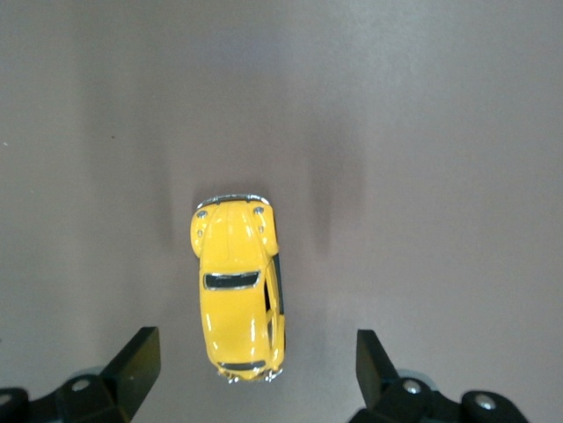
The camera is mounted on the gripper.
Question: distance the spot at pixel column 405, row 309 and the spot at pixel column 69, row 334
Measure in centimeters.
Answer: 20.0 cm

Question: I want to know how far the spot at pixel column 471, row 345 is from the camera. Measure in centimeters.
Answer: 19.5 cm

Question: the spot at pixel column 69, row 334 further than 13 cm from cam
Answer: Yes

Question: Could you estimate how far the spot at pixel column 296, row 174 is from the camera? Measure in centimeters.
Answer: 18.5 cm

